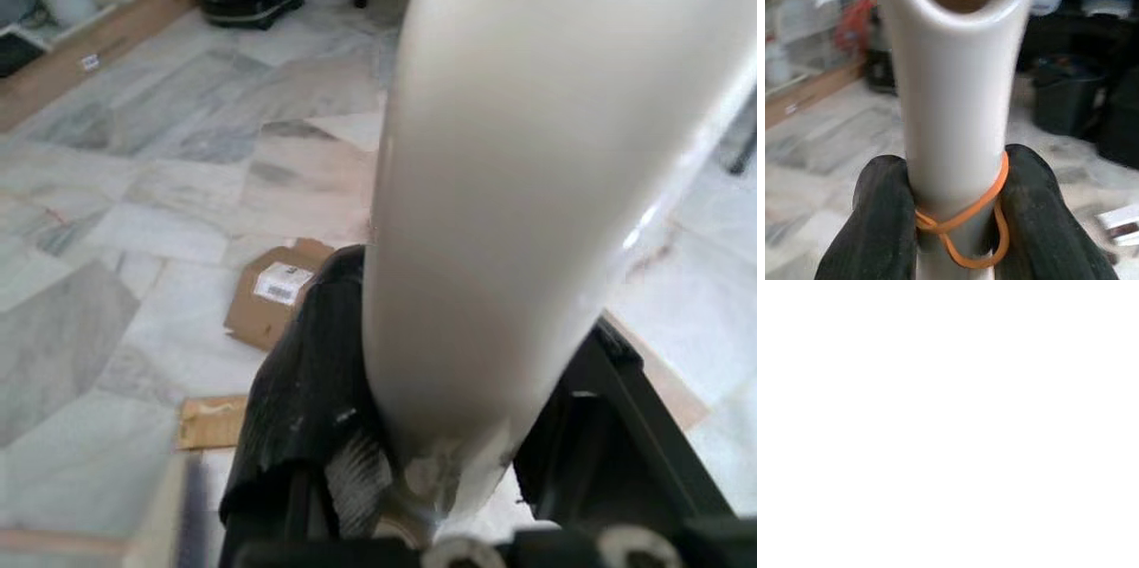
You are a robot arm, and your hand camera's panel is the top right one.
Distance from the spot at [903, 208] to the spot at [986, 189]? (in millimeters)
Estimated: 19 mm.
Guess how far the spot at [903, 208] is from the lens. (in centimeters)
That's 6.8 cm.
